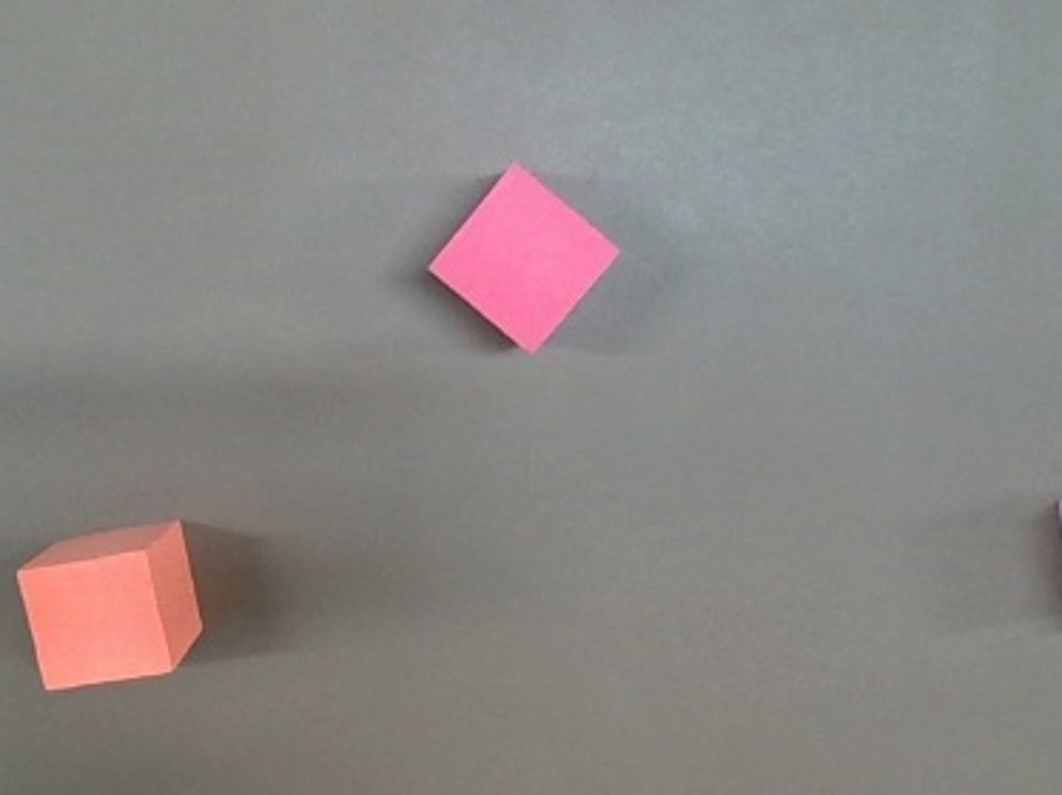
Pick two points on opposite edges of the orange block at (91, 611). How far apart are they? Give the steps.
Real size ≈ 7.5 cm
Endpoints: (29, 623), (191, 592)
Size in pixels = √((191 − 29)² + (623 − 592)²) = 165 px
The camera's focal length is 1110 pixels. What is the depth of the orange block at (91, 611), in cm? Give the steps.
Distance from the camera = focal length × real size / size in pixels = 1110 × 7.5 / 165 = 50.5 cm
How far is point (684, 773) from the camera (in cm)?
58.1
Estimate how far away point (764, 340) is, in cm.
53.7
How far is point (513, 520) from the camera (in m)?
0.554
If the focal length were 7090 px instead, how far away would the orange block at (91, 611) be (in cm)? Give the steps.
Distance from the camera = focal length × real size / size in pixels = 7090 × 7.5 / 165 = 322.3 cm
